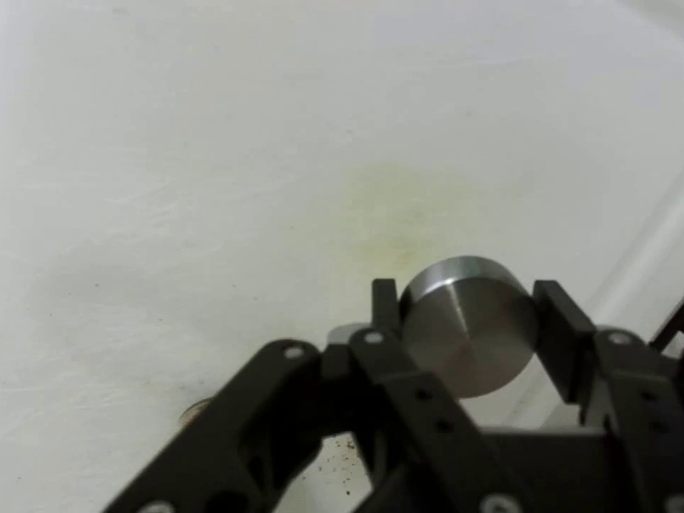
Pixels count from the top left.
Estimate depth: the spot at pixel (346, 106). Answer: 18.3 cm.
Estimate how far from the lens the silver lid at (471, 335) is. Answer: 15.4 cm.
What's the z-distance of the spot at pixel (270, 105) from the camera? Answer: 18.2 cm.
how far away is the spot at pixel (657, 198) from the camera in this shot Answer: 20.7 cm.
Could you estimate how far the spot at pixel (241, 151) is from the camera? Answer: 18.8 cm.
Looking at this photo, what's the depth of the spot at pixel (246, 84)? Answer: 17.9 cm.
